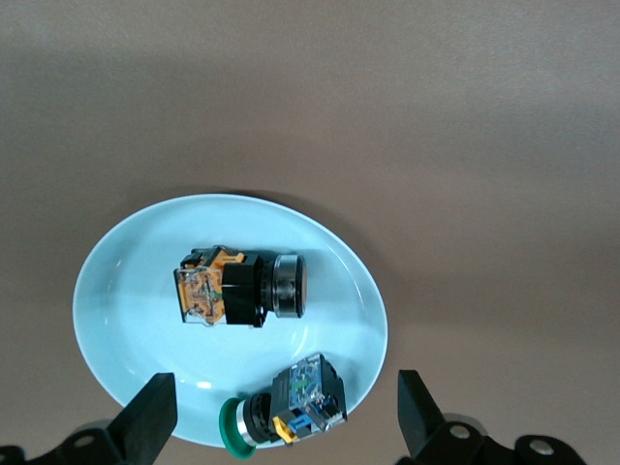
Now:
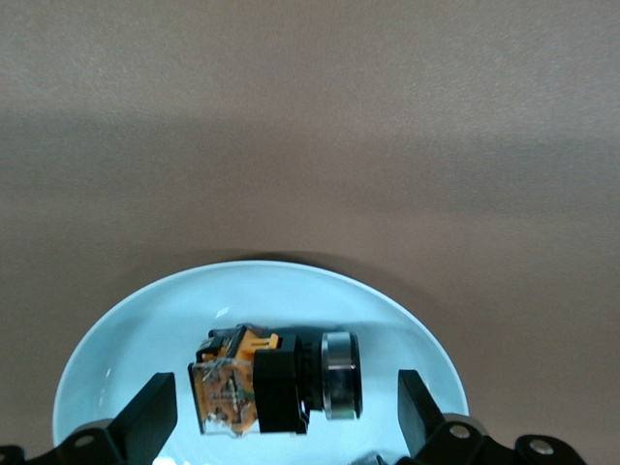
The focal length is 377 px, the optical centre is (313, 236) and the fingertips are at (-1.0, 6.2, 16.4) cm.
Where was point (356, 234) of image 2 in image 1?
[310, 180]
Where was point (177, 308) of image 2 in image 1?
[167, 229]
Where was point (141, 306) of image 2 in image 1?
[138, 225]
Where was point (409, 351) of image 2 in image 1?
[345, 274]
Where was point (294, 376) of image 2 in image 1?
[252, 283]
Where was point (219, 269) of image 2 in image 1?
[200, 200]
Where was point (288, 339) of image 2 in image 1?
[250, 257]
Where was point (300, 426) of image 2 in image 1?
[256, 321]
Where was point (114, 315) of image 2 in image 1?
[118, 230]
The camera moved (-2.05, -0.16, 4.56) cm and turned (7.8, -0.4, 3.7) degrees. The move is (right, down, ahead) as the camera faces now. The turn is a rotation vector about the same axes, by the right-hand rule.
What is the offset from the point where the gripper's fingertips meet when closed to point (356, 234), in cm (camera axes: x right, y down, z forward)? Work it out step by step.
Match in image 1: (310, 180)
Lens distortion: small
Corrected for the turn = (310, 180) rotated by (-7.8, 0.4, -3.7) degrees = (311, 232)
Shift in x = 311 - 356 = -45 px
Pixels from centre = 311 - 313 = -2 px
Depth = (focal length · move right - pixels from centre · move ahead) / shift = (377 · (-2.05) - (-2) · 4.56) / (-45) = (-772.85 - (-9.12)) / (-45) = -763.73 / (-45) = 17.0 cm
Right of the camera = (x - centre x) · depth / focal length = (356 - 313) · 17.0 / 377 = 1.9 cm
Down from the camera = (y - centre y) · depth / focal length = (234 - 236) · 17.0 / 377 = -0.1 cm
From the fingertips = (right, down, depth) - fingertips = (1.9, -0.1, 17.0) - (-1.0, 6.2, 16.4) = (2.9, -6.3, 0.6) cm
Would the fingertips close on that exact spot? no
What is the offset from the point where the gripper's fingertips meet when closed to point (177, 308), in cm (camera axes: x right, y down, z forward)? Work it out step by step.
Match in image 1: (167, 229)
Lens distortion: small
Corrected for the turn = (167, 229) rotated by (-7.8, 0.4, -3.7) degrees = (170, 290)
Shift in y = 290 - 308 = -18 px
Pixels from centre = 290 - 236 = 54 px
Depth = (focal length · move down - pixels from centre · move ahead) / shift = (377 · (-0.16) - 54 · 4.56) / (-18) = (-60.32 - 246.24) / (-18) = -306.56 / (-18) = 17.0 cm
Right of the camera = (x - centre x) · depth / focal length = (177 - 313) · 17.0 / 377 = -6.1 cm
Down from the camera = (y - centre y) · depth / focal length = (308 - 236) · 17.0 / 377 = 3.2 cm
From the fingertips = (right, down, depth) - fingertips = (-6.1, 3.2, 17.0) - (-1.0, 6.2, 16.4) = (-5.1, -3.0, 0.6) cm
Would the fingertips close on that exact spot? no
